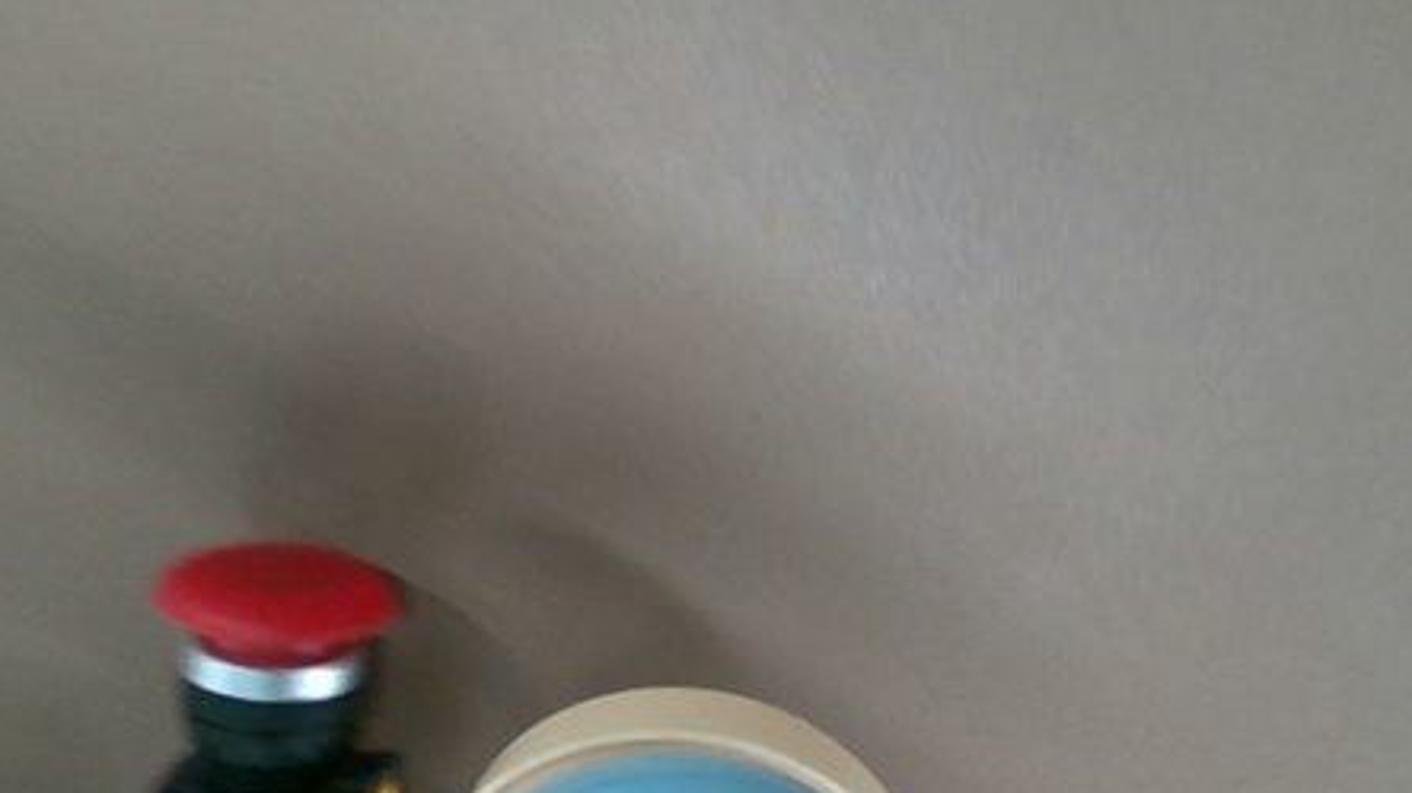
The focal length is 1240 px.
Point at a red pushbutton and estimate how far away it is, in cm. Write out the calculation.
Pixel: (262, 603)
Opposite edges: (157, 606), (396, 606)
Apparent span = 396 − 157 = 239 px
True span ≈ 3.8 cm
Depth = focal length × true span ÷ apparent span = 1240 × 3.8 ÷ 239 = 19.7 cm
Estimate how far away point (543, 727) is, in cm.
14.1
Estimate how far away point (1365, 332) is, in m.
0.23
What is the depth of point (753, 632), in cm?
23.5
